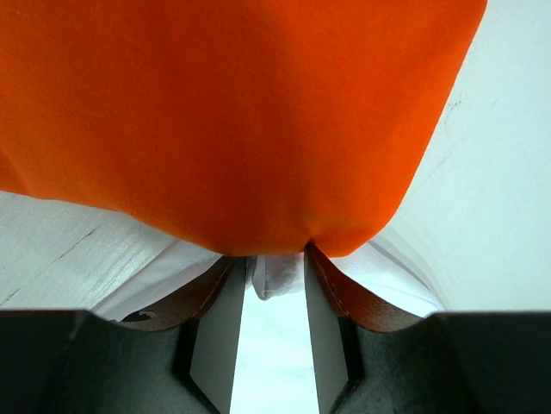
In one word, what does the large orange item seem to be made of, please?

Fabric

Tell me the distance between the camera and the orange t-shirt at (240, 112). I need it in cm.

12.8

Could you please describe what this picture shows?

A robot gripper's two dark fingers are at the edge of a large piece of orange fabric, with some white material beneath it and a pale surface in the background.

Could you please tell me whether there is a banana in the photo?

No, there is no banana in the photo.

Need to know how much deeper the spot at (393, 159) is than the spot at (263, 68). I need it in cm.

3.4

